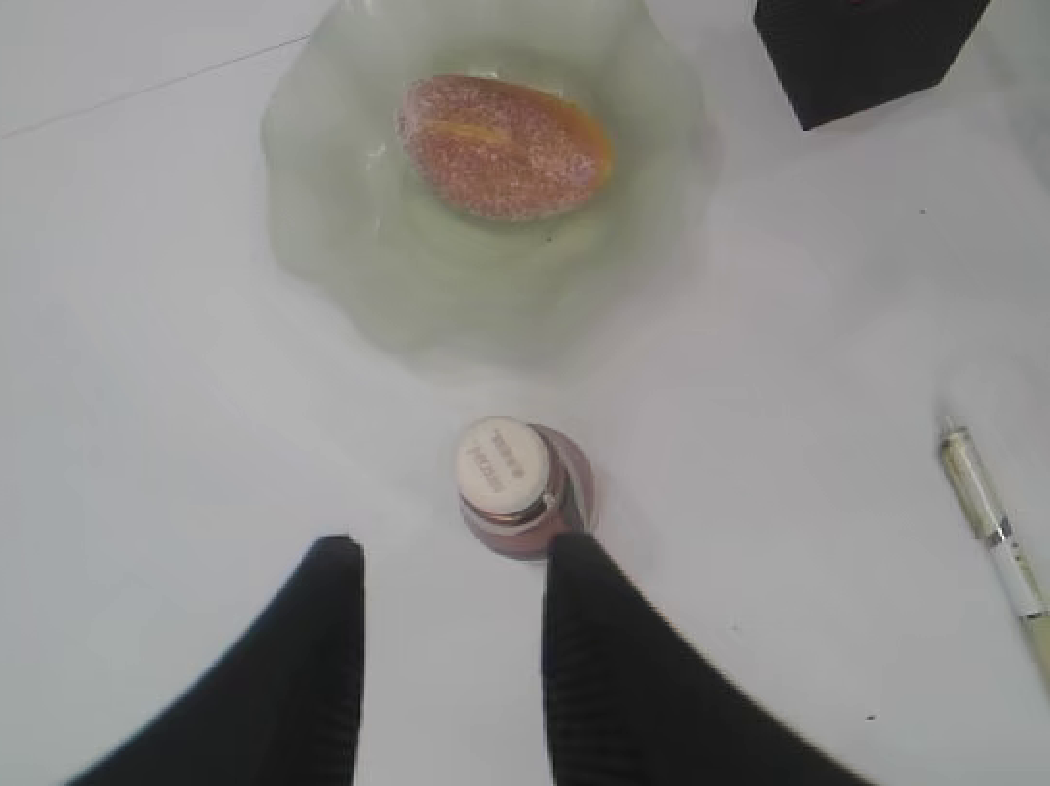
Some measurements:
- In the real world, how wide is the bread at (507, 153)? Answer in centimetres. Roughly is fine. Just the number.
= 6
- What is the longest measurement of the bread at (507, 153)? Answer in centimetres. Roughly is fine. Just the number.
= 11
